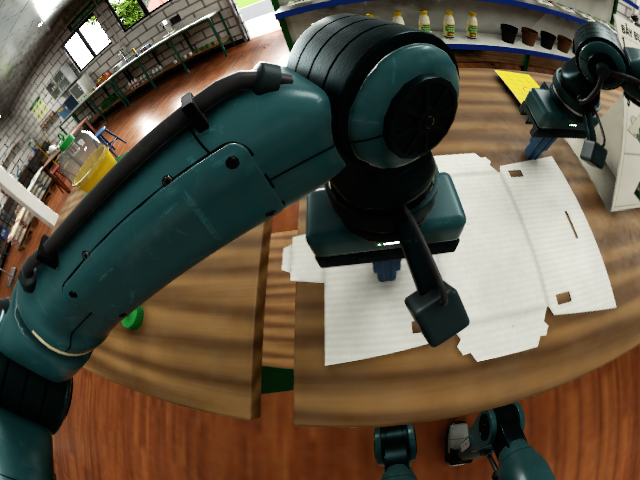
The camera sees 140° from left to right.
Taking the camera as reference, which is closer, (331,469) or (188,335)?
(188,335)

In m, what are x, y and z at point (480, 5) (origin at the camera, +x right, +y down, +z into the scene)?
(1.094, -1.599, 1.029)

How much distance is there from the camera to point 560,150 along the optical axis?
30.2cm

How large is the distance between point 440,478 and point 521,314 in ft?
3.358

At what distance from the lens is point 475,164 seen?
32.7 centimetres

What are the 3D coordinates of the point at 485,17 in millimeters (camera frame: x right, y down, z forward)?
(1160, -1560, 1098)

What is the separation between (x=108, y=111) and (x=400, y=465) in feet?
26.241

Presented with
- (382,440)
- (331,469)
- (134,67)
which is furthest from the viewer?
(134,67)

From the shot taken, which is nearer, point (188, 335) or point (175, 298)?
point (188, 335)

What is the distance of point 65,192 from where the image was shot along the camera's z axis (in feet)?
10.301

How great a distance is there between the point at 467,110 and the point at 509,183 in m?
0.182

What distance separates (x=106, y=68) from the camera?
362.7cm

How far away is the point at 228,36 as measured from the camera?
11.768 ft

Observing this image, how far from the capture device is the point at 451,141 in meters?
0.360

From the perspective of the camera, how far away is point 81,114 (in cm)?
444.6

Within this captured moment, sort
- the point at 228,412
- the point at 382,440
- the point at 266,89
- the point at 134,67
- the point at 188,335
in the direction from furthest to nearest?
the point at 134,67 > the point at 382,440 > the point at 188,335 > the point at 228,412 > the point at 266,89

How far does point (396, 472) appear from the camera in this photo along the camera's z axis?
0.363m

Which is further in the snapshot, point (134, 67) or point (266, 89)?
point (134, 67)

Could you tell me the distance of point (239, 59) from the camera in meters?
3.279

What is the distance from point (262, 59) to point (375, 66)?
388.6 cm

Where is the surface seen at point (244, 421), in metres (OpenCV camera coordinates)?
(-0.347, 0.834, 0.972)

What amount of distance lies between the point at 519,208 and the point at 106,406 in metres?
2.255
